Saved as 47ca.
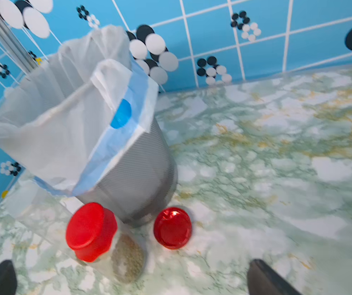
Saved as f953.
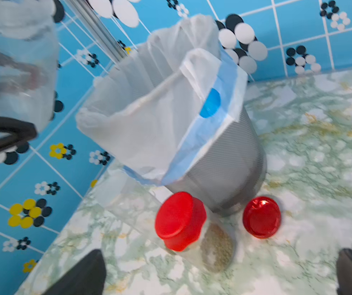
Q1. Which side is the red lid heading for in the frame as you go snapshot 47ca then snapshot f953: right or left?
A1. right

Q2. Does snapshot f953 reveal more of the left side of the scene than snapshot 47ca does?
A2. yes

